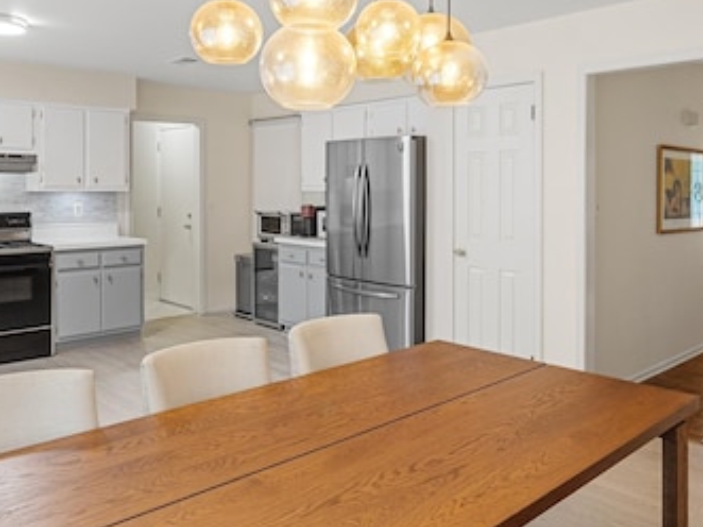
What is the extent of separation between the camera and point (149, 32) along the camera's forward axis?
166 inches

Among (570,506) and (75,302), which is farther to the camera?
(75,302)

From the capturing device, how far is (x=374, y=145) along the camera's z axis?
16.3 feet

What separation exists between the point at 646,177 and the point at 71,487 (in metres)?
4.43

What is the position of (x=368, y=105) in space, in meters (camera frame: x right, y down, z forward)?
(0.13, -1.30, 5.33)

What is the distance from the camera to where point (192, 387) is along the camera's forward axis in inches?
80.8

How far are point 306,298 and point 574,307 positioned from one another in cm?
258

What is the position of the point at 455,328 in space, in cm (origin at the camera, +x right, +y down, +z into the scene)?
(72, 44, 467)

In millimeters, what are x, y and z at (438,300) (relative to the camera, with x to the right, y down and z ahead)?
(616, 253, 4778)

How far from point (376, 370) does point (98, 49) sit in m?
3.68

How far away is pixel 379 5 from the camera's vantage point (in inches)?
75.4

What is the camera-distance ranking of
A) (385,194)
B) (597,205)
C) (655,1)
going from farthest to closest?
(385,194), (597,205), (655,1)

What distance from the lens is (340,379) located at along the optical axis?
2.17m

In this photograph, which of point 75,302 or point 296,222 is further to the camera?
point 296,222

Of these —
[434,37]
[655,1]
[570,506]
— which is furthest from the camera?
[655,1]

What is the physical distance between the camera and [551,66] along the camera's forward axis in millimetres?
3992

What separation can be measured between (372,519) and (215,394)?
37.8 inches

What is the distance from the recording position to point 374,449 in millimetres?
1604

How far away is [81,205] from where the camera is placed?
5856 millimetres

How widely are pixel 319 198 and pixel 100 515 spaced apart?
17.7 feet

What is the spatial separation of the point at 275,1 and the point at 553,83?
9.20ft

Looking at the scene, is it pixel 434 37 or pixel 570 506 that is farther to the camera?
pixel 570 506

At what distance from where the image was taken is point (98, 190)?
18.9 ft
